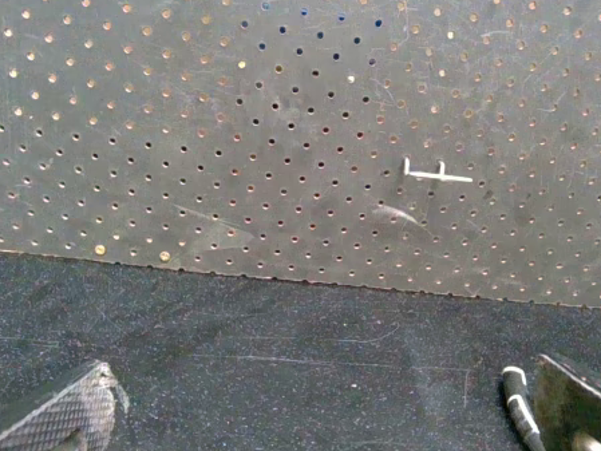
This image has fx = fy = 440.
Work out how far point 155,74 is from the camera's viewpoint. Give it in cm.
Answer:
30.7 cm or so.
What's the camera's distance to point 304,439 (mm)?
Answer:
Somewhere near 250 mm.
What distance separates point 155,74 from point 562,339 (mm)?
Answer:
My estimate is 380 mm.
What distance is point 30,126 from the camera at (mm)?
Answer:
About 321 mm from the camera.
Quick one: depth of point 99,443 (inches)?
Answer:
Point 99,443 sits about 3.8 in away.
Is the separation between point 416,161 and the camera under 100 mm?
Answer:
Nope
